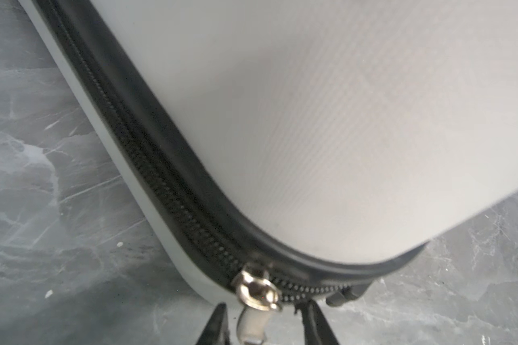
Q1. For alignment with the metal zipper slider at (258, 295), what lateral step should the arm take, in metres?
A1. left by 0.002 m

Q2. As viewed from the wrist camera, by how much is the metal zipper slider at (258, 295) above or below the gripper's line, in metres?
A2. up by 0.020 m

